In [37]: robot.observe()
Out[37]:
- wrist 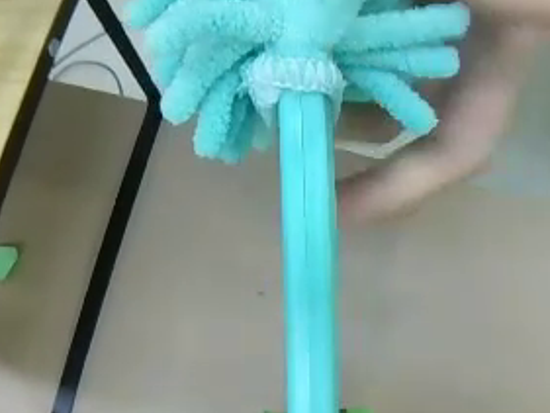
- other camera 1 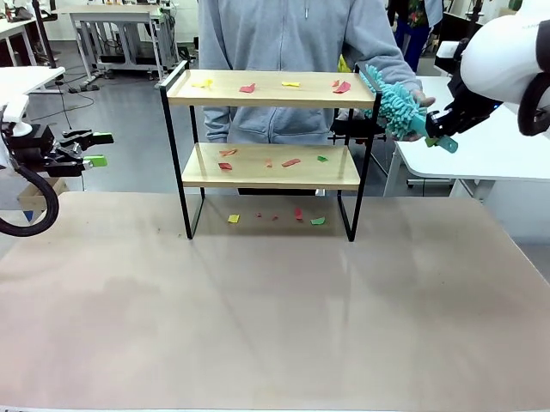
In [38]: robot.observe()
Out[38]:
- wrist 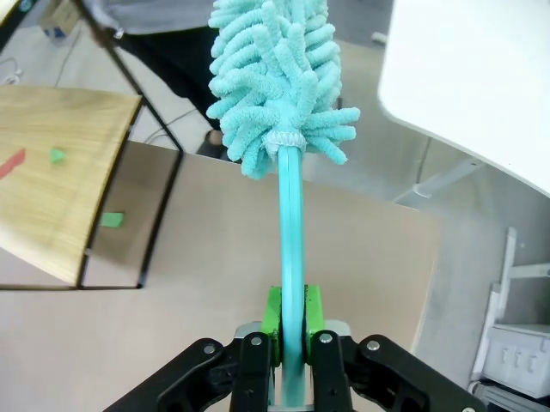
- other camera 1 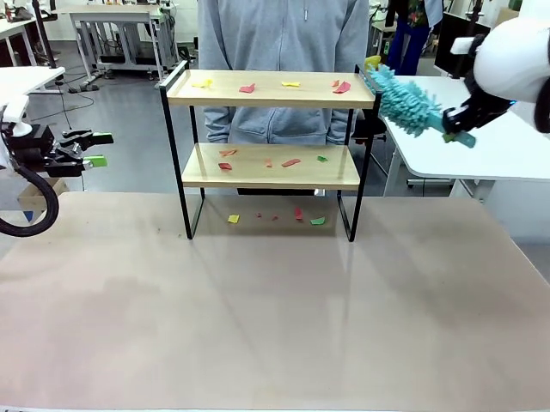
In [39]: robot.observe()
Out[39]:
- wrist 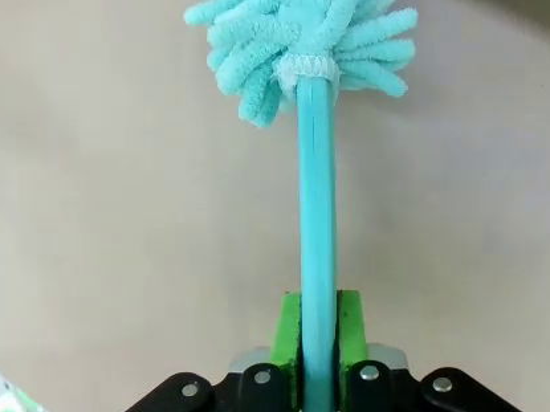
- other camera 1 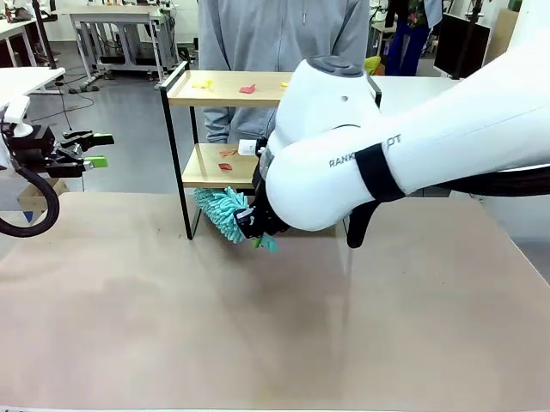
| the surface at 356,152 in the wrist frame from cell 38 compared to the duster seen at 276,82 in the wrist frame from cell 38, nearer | The duster seen at 276,82 in the wrist frame from cell 38 |
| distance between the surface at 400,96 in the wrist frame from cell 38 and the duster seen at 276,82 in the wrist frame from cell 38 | 42.4 cm |
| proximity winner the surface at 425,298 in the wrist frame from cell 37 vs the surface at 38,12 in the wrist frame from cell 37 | The surface at 38,12 in the wrist frame from cell 37 |
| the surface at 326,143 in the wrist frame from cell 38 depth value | 13.8 cm |
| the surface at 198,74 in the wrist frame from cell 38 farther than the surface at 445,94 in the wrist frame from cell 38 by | 18.6 cm |
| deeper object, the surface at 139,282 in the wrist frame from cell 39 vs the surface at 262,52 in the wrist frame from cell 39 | The surface at 139,282 in the wrist frame from cell 39 |
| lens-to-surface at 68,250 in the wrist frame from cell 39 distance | 32.9 cm |
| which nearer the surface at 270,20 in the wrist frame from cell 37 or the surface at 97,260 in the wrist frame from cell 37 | The surface at 270,20 in the wrist frame from cell 37 |
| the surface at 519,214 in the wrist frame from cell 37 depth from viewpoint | 40.6 cm |
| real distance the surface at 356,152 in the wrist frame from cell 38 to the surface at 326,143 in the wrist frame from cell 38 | 122.5 cm |
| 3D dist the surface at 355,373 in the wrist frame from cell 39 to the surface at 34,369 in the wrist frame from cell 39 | 35.2 cm |
